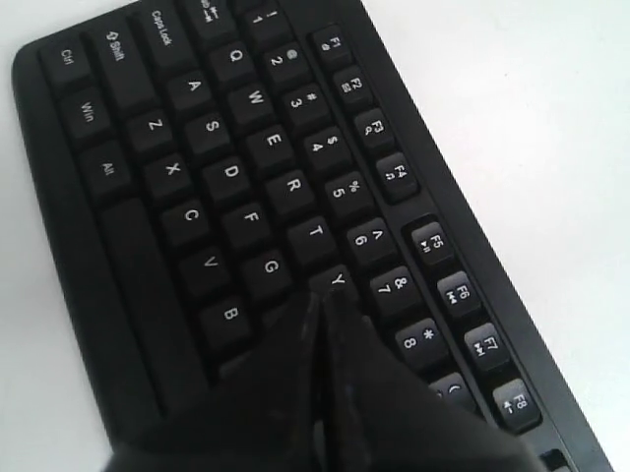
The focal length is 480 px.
Question: Taking depth into account, what's the distance between the spot at (x=312, y=261) and the spot at (x=431, y=121)? [inches]
Answer: 3.3 inches

Question: Taking depth into account, what's the distance between the spot at (x=484, y=326) and the spot at (x=509, y=102)? [inches]
Answer: 4.0 inches

Question: Taking depth into account, what's the distance between the spot at (x=16, y=160) and the spot at (x=114, y=440)? [inches]
Answer: 4.5 inches

Question: Which is further off, the spot at (x=16, y=160) or the spot at (x=312, y=261)?
Answer: The spot at (x=16, y=160)

